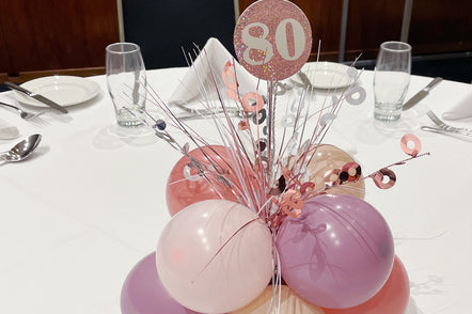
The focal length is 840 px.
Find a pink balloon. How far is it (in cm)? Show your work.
Location: (215, 256)
Endpoints: (158, 271), (271, 241)
Size in pixels = √((271 − 158)² + (271 − 241)²) = 117 px
Physical size ≈ 12.5 cm
Distance = focal length × physical size ÷ size in pixels = 840 × 12.5 ÷ 117 = 89.7 cm
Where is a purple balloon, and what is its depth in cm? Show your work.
Location: (335, 251)
Endpoints: (279, 254), (393, 248)
Size in pixels = √((393 − 279)² + (254 − 248)²) = 114 px
Physical size ≈ 12.3 cm
Distance = focal length × physical size ÷ size in pixels = 840 × 12.3 ÷ 114 = 90.6 cm
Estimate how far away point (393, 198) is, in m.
1.264
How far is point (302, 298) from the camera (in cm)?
92.1
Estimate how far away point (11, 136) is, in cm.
139.0
